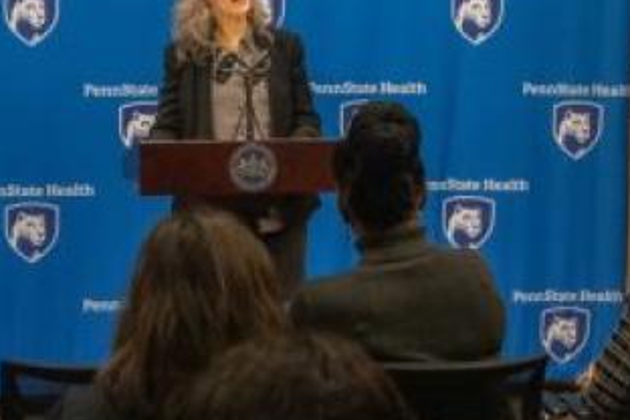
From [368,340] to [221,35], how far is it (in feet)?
7.44

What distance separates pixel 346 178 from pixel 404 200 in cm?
16

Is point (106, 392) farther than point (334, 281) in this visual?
No

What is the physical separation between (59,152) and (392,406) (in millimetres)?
5038

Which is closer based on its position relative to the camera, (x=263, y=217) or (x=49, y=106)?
(x=263, y=217)

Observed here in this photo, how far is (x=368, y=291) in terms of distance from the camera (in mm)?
3334

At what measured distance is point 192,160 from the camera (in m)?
4.70

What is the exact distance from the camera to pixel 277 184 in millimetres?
4731

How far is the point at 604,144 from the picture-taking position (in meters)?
6.70

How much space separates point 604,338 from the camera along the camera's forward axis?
674 cm

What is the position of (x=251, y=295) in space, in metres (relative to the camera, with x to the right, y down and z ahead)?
(-0.09, 0.13, 2.50)

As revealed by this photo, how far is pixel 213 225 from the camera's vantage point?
256cm

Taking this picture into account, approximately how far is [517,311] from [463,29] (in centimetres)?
112

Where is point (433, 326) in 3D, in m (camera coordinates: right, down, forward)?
(0.23, 0.23, 3.37)

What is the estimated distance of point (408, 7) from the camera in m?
6.55

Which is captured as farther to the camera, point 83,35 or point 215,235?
point 83,35

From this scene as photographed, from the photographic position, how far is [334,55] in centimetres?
652

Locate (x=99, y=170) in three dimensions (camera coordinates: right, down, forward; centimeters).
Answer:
(-81, -15, 640)

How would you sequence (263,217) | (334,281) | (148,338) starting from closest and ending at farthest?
(148,338)
(334,281)
(263,217)

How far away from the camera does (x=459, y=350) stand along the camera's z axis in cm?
340

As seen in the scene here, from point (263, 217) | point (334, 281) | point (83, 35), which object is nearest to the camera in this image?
point (334, 281)

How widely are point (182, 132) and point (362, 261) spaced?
2.03 meters

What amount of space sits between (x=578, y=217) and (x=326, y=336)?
5.27 metres
